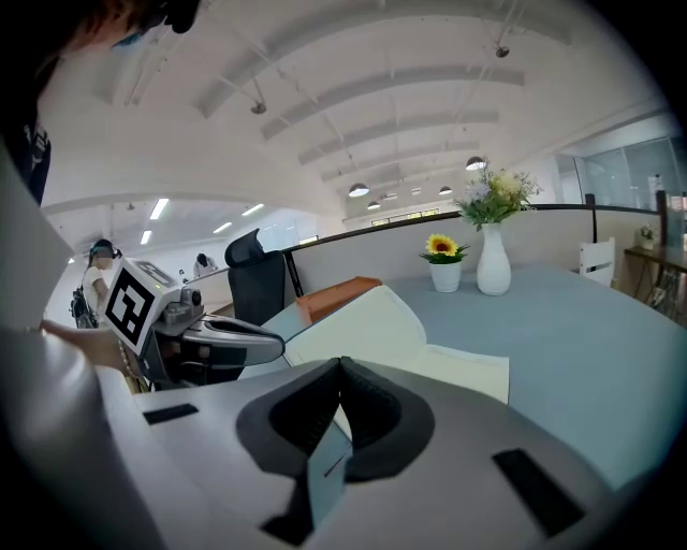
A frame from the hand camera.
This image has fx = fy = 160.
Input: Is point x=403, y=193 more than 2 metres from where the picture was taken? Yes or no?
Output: Yes.
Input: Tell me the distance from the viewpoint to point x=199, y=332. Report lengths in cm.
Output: Approximately 12.1 centimetres.
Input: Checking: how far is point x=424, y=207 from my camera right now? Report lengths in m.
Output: Approximately 5.004 metres.
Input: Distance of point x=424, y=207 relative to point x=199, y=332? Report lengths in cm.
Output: Around 624.4 centimetres, point to point.
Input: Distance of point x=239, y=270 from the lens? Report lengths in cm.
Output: Maybe 86.7 centimetres.
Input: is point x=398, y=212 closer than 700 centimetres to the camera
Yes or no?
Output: Yes.
